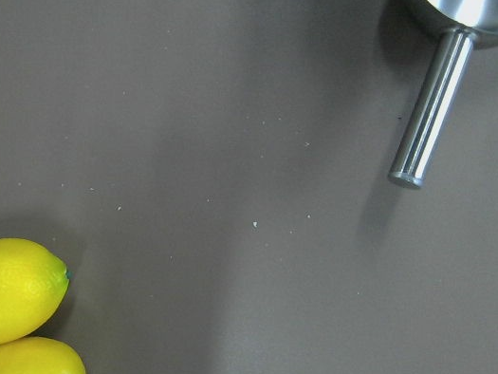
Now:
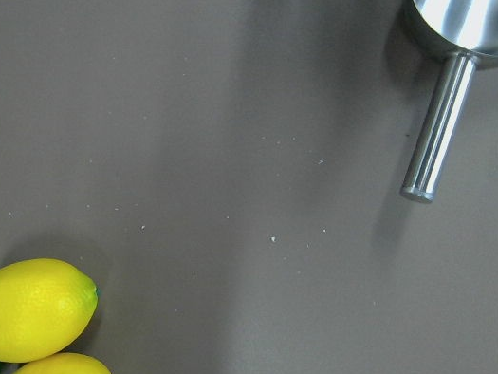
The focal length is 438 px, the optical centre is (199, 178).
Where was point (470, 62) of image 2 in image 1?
[468, 39]
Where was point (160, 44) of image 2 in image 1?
[142, 14]
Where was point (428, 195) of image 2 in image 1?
[416, 180]
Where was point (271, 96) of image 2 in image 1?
[258, 73]
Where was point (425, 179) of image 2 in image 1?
[414, 164]
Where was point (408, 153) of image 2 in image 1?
[399, 137]
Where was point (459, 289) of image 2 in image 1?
[447, 281]
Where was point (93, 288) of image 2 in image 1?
[63, 270]
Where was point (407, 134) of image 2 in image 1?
[399, 117]
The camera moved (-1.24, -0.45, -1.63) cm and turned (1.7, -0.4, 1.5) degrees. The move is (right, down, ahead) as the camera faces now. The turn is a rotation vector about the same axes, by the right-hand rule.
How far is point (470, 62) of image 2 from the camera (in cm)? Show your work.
Match in image 1: (468, 39)
Lens distortion: small
With the camera's turn undone = (468, 39) rotated by (-1.7, 0.4, -1.5) degrees = (466, 46)
Disparity in y = 46 − 62 = -16 px
Pixels from centre = 46 − 178 = -132 px
Depth = (focal length × move down − pixels from centre × move ahead) ÷ disparity = (438 × (-0.45) − (-132) × (-1.63)) ÷ (-16) = (-197.1 − 215.16) ÷ (-16) = -412.26 ÷ (-16) = 25.8 cm
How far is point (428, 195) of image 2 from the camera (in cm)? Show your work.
Match in image 1: (416, 180)
Lens distortion: small
With the camera's turn undone = (416, 180) rotated by (-1.7, 0.4, -1.5) degrees = (420, 187)
Disparity in x = 420 − 428 = -8 px, too small to triangulate
Estimated depth ≈ 25.4 cm
